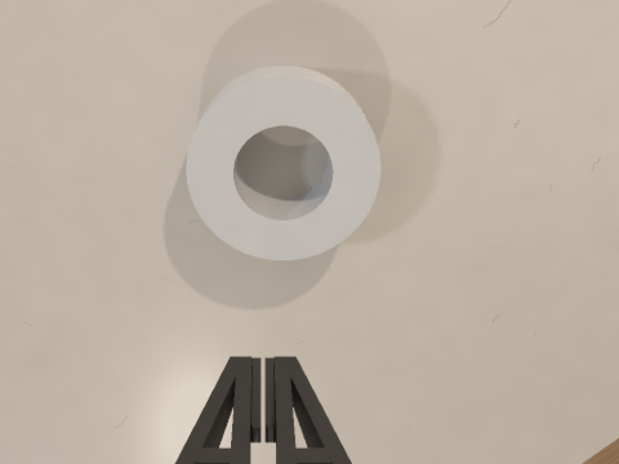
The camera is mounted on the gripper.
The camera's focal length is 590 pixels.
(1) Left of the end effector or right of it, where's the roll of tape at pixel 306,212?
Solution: right
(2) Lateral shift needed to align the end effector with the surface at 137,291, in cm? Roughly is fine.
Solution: 5 centimeters left
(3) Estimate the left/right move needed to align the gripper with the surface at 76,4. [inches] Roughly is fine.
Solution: 2 inches left
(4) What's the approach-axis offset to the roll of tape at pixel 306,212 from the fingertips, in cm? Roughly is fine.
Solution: around 8 centimeters
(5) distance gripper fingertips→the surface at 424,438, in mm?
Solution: around 168 millimeters
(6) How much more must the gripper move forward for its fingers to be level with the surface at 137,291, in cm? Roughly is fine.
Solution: around 10 centimeters
